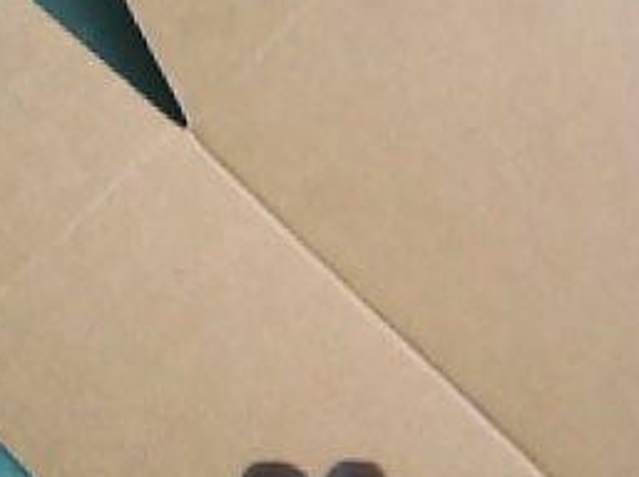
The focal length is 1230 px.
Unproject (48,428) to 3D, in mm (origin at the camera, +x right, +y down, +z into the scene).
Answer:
(-75, 53, 340)

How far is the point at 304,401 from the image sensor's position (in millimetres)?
341

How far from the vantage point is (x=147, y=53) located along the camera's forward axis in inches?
15.36

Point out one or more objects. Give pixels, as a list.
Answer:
- panel (602, 162)

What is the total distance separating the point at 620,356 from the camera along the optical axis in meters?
0.335

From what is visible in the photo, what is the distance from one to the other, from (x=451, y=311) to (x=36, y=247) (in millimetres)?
121

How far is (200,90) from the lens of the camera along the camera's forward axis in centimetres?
37.5

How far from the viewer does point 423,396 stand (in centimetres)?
34.0

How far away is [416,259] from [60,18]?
14.0 cm

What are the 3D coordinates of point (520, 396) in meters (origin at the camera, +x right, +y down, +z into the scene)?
(0.055, 0.043, 0.339)

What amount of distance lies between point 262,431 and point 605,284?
10.3cm

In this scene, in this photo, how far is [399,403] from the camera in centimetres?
33.9

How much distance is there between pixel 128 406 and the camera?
0.342 meters

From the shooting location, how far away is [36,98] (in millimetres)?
370

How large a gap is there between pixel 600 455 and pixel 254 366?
0.097m
